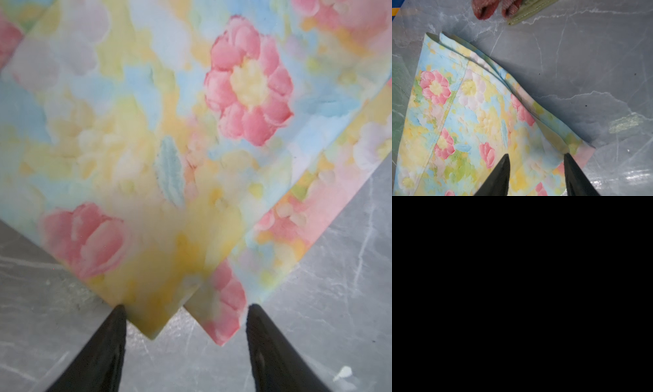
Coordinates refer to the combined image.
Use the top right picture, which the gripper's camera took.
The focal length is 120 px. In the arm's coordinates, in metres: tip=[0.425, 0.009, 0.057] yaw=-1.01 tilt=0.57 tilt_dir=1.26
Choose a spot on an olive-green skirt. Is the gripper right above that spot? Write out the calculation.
Olive-green skirt: pixel (533, 5)
Going straight down, the gripper lands at: (549, 138)
Error right in the picture ~ -0.017 m
Error up in the picture ~ 0.140 m
Picture right, in the arm's axes = (cos(yaw), sin(yaw)) = (cos(-1.01), sin(-1.01)) = (0.532, -0.847)
Picture up, in the arm's axes = (-sin(yaw), cos(yaw)) = (0.847, 0.532)
Move = error right * picture right + error up * picture up = -0.017 * (0.532, -0.847) + 0.140 * (0.847, 0.532) = (0.110, 0.089) m
New position = tip + move = (0.425, 0.009) + (0.110, 0.089) = (0.535, 0.098) m
Distance to move = sqrt(0.110**2 + 0.089**2) = 0.141 m
Lined up (within 0.02 m)? 0.141 >= 0.02, so no
